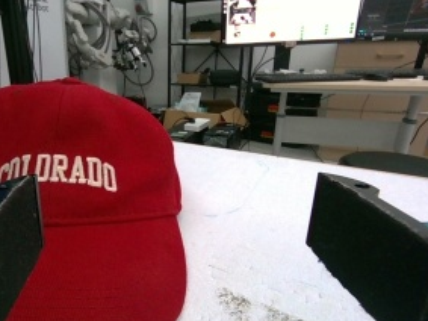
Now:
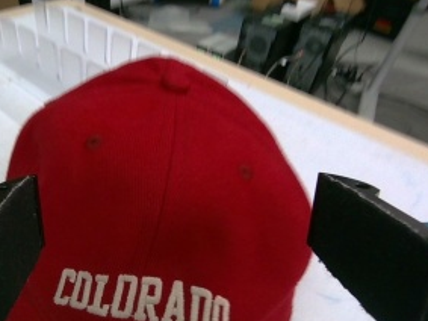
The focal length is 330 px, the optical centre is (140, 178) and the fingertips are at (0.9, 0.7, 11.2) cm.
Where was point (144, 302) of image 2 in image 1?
[56, 169]
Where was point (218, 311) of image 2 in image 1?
[107, 172]
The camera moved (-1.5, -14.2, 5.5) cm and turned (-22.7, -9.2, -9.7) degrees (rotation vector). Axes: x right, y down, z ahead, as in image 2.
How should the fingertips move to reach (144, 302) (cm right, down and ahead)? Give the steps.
In image 1: (56, 169)
Lens distortion: small
With the camera's turn undone = (56, 169) rotated by (22.7, 9.2, 9.7) degrees = (120, 21)
Disparity in y = 21 − 302 = -281 px
Pixels from centre = 21 − 178 = -157 px
Depth = (focal length × move down − pixels from centre × move ahead) / disparity = (330 × (-14.2) − (-157) × 5.5) / (-281) = (-4686 − (-863.5)) / (-281) = -3822.5 / (-281) = 13.6 cm
Right of the camera = (x − centre x) × depth / focal length = (144 − 140) × 13.6 / 330 = 0.2 cm
Down from the camera = (y − centre y) × depth / focal length = (302 − 178) × 13.6 / 330 = 5.1 cm
Offset = (right, down, depth) − fingertips = (0.2, 5.1, 13.6) − (0.9, 0.7, 11.2) = (-0.7, 4.4, 2.4) cm
Between the fingers? no
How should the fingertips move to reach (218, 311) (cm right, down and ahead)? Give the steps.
In image 1: (107, 172)
Lens distortion: small
With the camera's turn undone = (107, 172) rotated by (22.7, 9.2, 9.7) degrees = (174, 32)
Disparity in y = 32 − 311 = -279 px
Pixels from centre = 32 − 178 = -146 px
Depth = (focal length × move down − pixels from centre × move ahead) / disparity = (330 × (-14.2) − (-146) × 5.5) / (-279) = (-4686 − (-803)) / (-279) = -3883 / (-279) = 13.9 cm
Right of the camera = (x − centre x) × depth / focal length = (218 − 140) × 13.9 / 330 = 3.3 cm
Down from the camera = (y − centre y) × depth / focal length = (311 − 178) × 13.9 / 330 = 5.6 cm
Offset = (right, down, depth) − fingertips = (3.3, 5.6, 13.9) − (0.9, 0.7, 11.2) = (2.4, 4.9, 2.7) cm
Between the fingers? no
